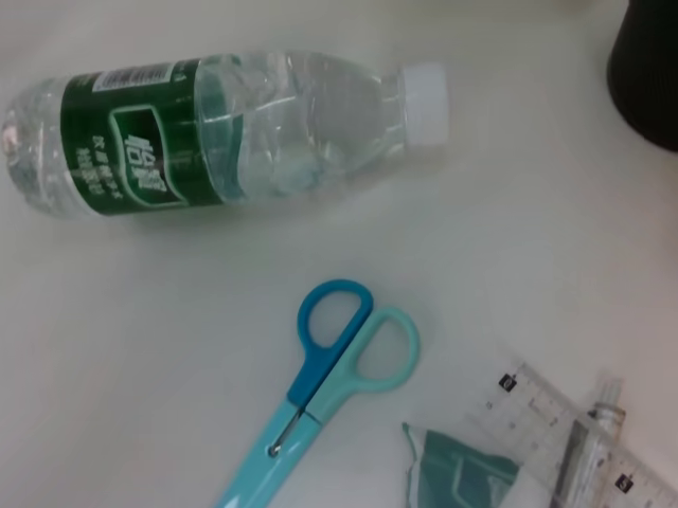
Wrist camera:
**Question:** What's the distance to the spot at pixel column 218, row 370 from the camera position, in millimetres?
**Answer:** 264

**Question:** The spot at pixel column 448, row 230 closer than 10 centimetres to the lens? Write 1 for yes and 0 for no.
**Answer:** 0

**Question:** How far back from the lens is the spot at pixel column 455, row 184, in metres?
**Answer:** 0.277

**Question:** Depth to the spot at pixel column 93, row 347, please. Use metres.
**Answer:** 0.276

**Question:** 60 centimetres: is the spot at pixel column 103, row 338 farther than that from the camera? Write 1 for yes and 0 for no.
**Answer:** 0

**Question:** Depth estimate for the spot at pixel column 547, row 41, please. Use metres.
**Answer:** 0.295

